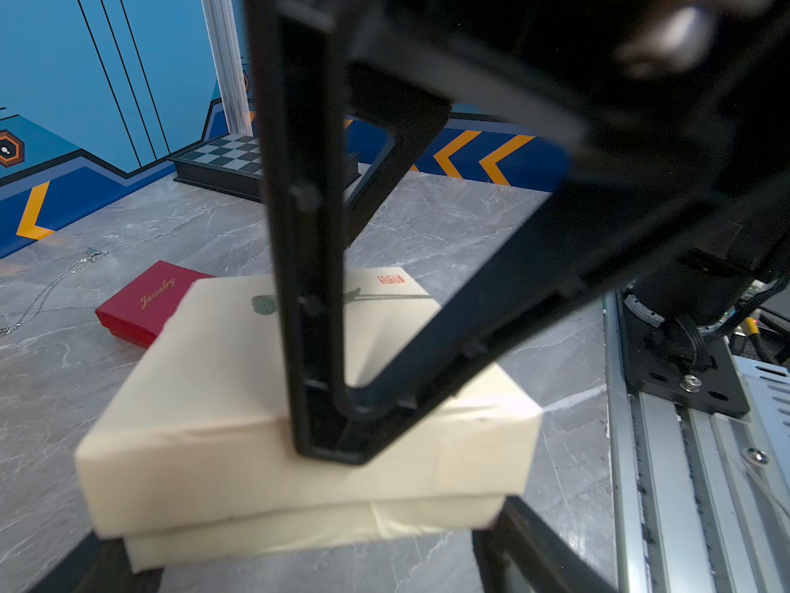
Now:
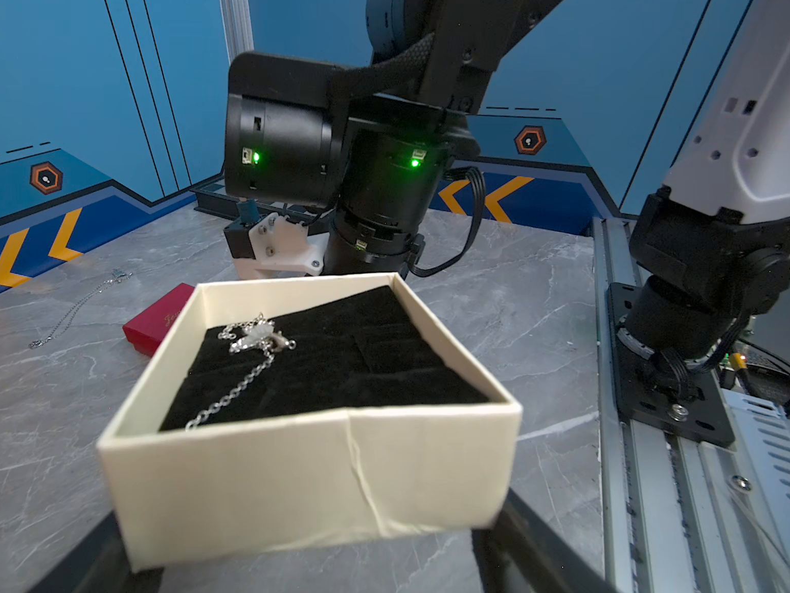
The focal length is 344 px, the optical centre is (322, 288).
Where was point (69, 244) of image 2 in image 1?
[39, 221]
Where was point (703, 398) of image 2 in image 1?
[715, 367]
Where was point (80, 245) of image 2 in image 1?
[51, 222]
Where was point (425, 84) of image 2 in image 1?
moved
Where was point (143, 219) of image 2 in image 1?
[119, 192]
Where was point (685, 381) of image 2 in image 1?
[702, 350]
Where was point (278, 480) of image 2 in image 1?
moved
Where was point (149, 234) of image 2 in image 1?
[126, 208]
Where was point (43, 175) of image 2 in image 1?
[2, 145]
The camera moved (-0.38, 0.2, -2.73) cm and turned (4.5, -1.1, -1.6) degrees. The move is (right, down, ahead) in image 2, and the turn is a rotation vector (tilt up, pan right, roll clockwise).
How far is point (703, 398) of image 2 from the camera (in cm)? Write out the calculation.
In image 1: (715, 367)
Lens distortion: small
Without the rotation = (715, 367) rotated by (-4.5, 1.1, 1.6) degrees = (737, 410)
Parallax in x = 737 - 703 = 34 px
Pixels from centre = 737 - 322 = 415 px
Depth = (focal length × move right - pixels from centre × move ahead) / parallax = (344 × (-0.38) - 415 × (-2.73)) / 34 = (-130.72 - (-1132.95)) / 34 = 1002.23 / 34 = 29.5 cm
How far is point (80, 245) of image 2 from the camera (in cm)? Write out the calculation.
In image 1: (51, 222)
Lens distortion: small
Without the rotation = (51, 222) rotated by (-4.5, 1.1, 1.6) degrees = (66, 243)
Parallax in x = 66 - 80 = -14 px
Pixels from centre = 66 - 322 = -256 px
Depth = (focal length × move right - pixels from centre × move ahead) / parallax = (344 × (-0.38) - (-256) × (-2.73)) / (-14) = (-130.72 - 698.88) / (-14) = -829.6 / (-14) = 59.3 cm
